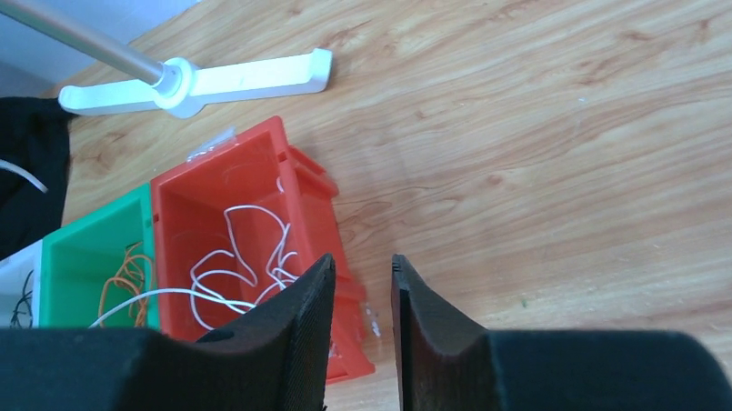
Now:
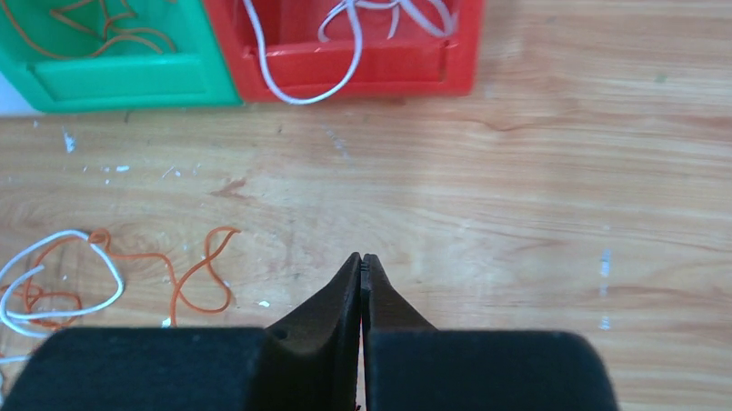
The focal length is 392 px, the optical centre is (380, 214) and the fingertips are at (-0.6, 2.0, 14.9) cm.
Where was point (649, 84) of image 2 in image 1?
[518, 309]
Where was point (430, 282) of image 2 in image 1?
out of view
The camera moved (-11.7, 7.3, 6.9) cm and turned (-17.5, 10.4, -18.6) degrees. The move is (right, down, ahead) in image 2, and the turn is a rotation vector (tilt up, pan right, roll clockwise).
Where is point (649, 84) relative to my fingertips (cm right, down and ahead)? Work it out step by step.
In image 1: (518, 309)
Lens distortion: small
With the camera's turn undone = (518, 309) rotated by (17.5, -10.4, 18.6) degrees = (423, 213)
Parallax in x = 423 - 649 = -226 px
Pixels from centre = 423 - 380 = 43 px
Depth = (focal length * move right - pixels from centre * move ahead) / parallax = (392 * (-11.7) - 43 * 6.9) / (-226) = (-4586.4 - 296.7) / (-226) = -4883.1 / (-226) = 21.6 cm
Right of the camera ~ 15.0 cm
Down from the camera ~ -7.3 cm
Offset = (right, down, depth) - fingertips = (15.0, -7.3, 21.6) - (-0.6, 2.0, 14.9) = (15.6, -9.3, 6.7) cm
Between the fingers? no
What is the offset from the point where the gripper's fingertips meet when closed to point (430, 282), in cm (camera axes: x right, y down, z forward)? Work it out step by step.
In image 1: out of view, so can't triangulate
Depth by eye ~ 21.8 cm
Right of the camera = (x - centre x) * depth / focal length = (430 - 380) * 21.8 / 392 = 2.8 cm
Down from the camera = (y - centre y) * depth / focal length = (282 - 214) * 21.8 / 392 = 3.8 cm
Offset = (right, down, depth) - fingertips = (2.8, 3.8, 21.8) - (-0.6, 2.0, 14.9) = (3.4, 1.8, 6.9) cm
Between the fingers? no
